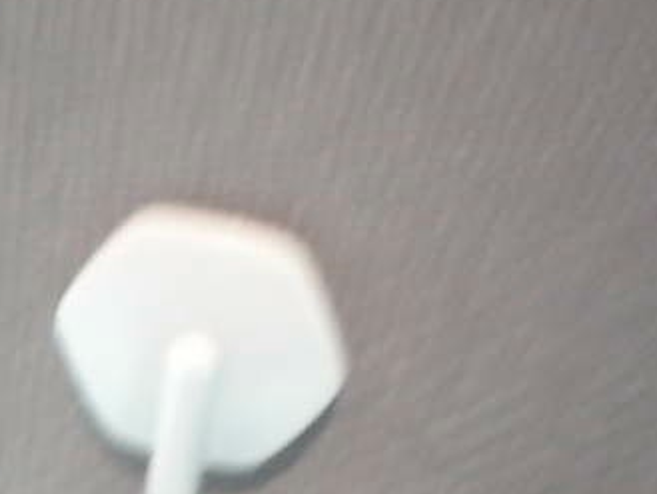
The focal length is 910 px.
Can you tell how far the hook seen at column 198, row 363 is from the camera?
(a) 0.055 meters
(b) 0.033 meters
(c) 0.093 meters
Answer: (c)
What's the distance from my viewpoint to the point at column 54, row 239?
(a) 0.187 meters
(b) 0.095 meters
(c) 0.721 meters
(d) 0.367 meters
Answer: (b)
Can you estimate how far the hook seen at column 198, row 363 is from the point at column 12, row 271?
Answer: 0.023 meters
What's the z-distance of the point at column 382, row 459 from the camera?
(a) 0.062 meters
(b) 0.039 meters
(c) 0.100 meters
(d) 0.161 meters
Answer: (c)
